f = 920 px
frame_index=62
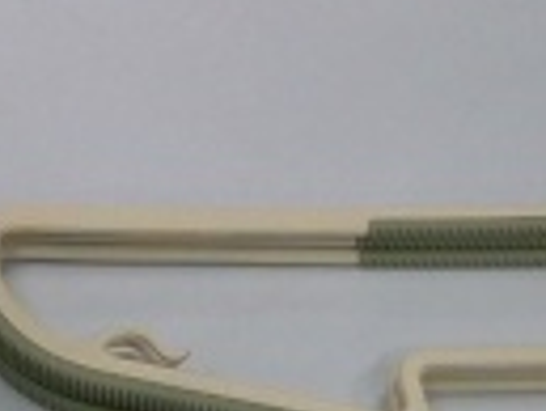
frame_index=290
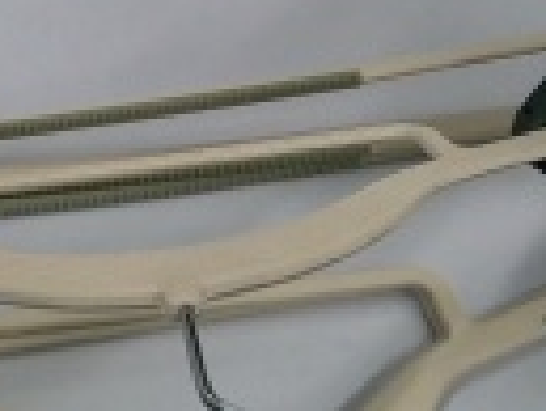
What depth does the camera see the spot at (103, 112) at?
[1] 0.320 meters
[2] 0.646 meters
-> [1]
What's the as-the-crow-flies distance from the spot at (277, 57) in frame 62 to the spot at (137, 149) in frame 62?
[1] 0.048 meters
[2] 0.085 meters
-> [2]
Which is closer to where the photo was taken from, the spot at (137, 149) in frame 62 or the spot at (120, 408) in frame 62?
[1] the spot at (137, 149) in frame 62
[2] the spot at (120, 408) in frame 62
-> [2]
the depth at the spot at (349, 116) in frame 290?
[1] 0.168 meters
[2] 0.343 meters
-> [2]
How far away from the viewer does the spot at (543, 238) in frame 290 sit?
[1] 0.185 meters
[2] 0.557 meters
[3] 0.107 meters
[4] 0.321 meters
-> [4]
